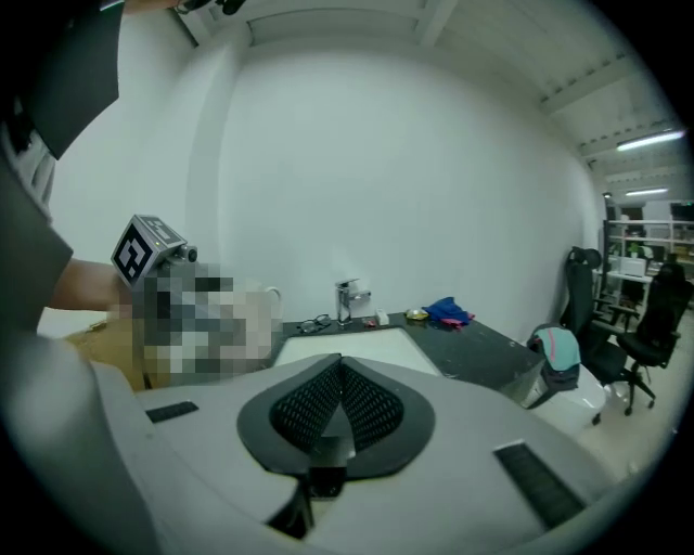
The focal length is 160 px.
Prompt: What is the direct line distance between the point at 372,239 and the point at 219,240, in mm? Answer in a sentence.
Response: distance from the point at 372,239 to the point at 219,240 is roughly 677 millimeters

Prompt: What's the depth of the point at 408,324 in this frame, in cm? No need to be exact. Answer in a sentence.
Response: Along the camera's viewing axis, the point at 408,324 is 56 centimeters out.

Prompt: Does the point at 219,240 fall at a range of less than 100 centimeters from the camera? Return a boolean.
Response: true

